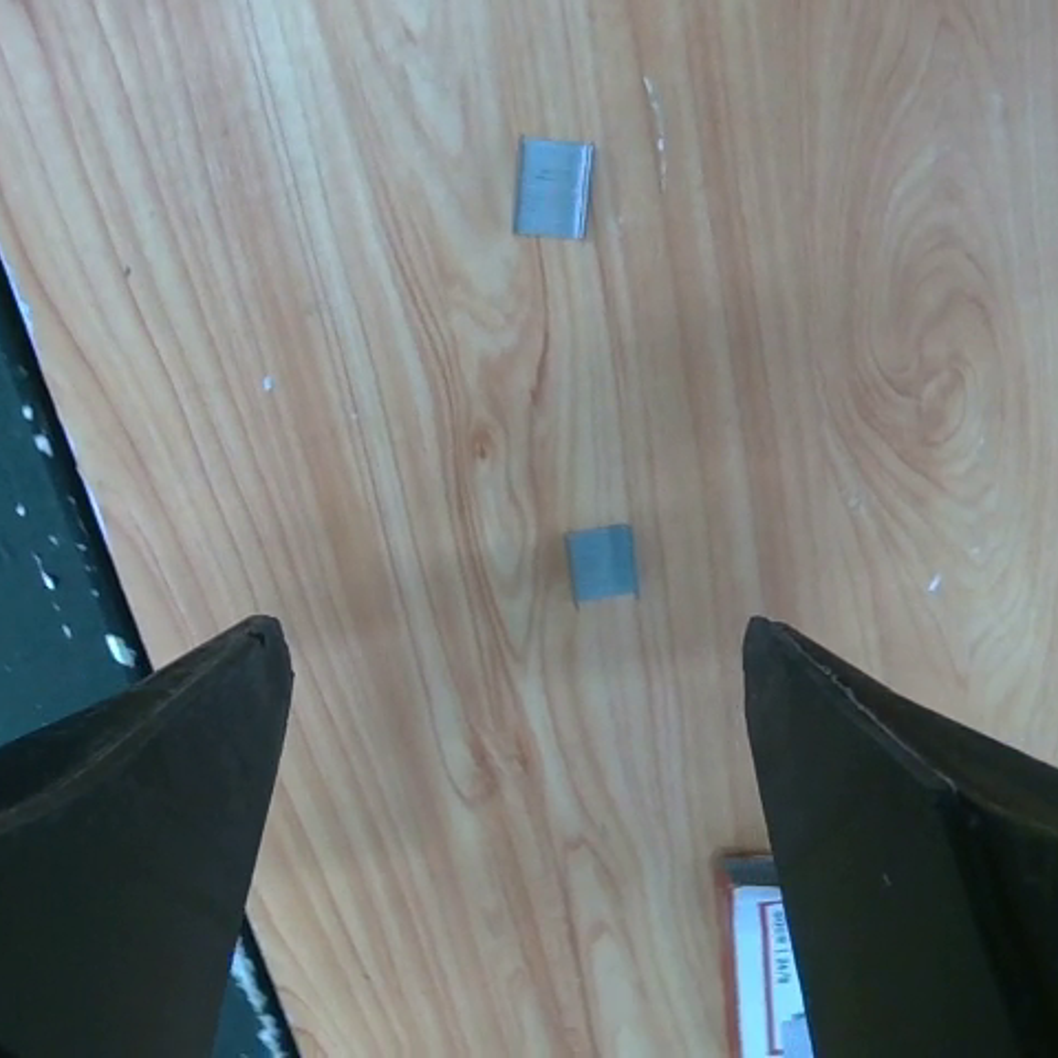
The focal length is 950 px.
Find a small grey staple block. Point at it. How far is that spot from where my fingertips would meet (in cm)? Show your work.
Where the fingertips would meet: at (479, 638), depth ≈ 14.9 cm
Small grey staple block: at (556, 164), depth ≈ 16.7 cm
Forward = object depth − fingertip depth = 16.7 − 14.9 = 1.8 cm
Right of the fingertips ≈ 1.3 cm
Down from the fingertips ≈ -8.2 cm
Total distance = √(forward² + right² + down²) = √(1.8² + 1.3² + (-8.2)²) = 8.5 cm
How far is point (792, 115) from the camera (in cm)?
17.0
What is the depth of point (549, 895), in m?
0.213
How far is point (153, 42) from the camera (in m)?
0.156
